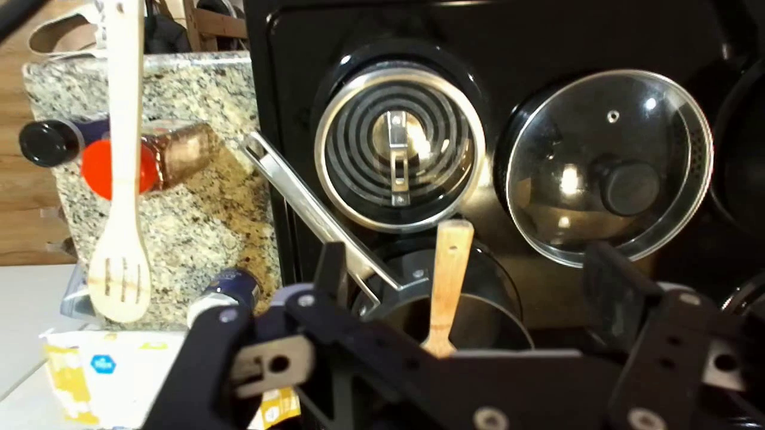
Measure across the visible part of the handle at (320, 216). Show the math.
Physical span ≈ 16.0 cm
Edges: (250, 134), (370, 275)
Apparent span = sqrt((370 - 250)^2 + (275 - 134)^2) = 185 px
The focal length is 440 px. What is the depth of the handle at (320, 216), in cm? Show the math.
Distance from the camera = focal length * physical span / apparent span = 440 * 16.0 / 185 = 38.1 cm
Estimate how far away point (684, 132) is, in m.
0.445
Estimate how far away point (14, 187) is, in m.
1.395
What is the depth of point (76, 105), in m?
0.509
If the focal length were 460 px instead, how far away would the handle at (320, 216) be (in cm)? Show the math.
Distance from the camera = focal length * physical span / apparent span = 460 * 16.0 / 185 = 39.8 cm
